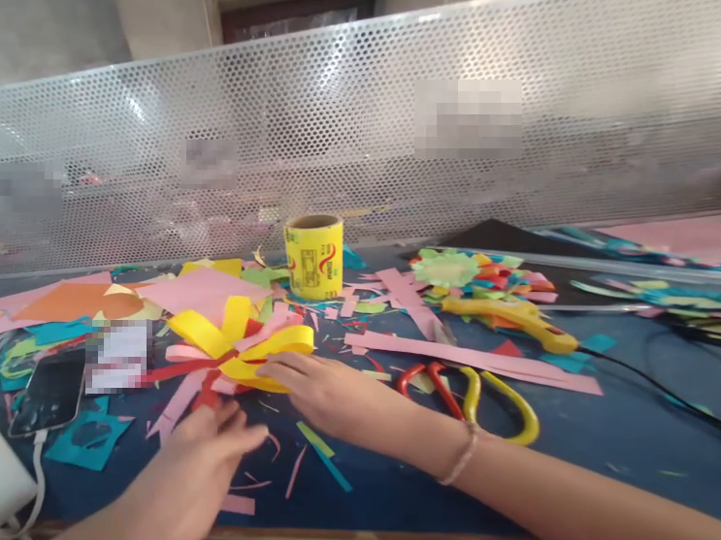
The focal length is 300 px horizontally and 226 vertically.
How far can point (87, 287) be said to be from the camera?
19.38 inches

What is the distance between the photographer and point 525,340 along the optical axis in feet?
1.587

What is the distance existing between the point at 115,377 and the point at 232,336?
16.6 cm

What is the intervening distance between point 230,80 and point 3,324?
120.60 inches

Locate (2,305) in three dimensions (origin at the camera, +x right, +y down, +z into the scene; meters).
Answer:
(-0.717, 0.101, 0.401)

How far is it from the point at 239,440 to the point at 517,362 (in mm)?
332

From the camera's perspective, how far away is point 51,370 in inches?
11.01

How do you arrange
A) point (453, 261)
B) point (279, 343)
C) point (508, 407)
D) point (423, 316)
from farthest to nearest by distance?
point (453, 261) → point (423, 316) → point (508, 407) → point (279, 343)

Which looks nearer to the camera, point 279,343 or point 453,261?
point 279,343

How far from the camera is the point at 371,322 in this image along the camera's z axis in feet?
1.605

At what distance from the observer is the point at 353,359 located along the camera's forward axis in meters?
0.408

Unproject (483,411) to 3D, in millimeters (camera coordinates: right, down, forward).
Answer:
(106, 180, 370)

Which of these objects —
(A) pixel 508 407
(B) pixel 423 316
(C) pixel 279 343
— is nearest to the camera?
(C) pixel 279 343

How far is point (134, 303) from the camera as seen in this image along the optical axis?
1.477 feet

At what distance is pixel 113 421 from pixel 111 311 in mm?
273

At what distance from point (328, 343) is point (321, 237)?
196 mm

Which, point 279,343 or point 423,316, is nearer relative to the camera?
point 279,343

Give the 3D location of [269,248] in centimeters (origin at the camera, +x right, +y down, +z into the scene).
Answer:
(-21.6, -7.4, 77.1)

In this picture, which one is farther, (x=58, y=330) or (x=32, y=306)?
(x=32, y=306)

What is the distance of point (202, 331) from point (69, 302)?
0.365 meters

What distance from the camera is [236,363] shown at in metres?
0.322

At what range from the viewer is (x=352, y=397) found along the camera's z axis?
0.816 feet

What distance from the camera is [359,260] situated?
687mm
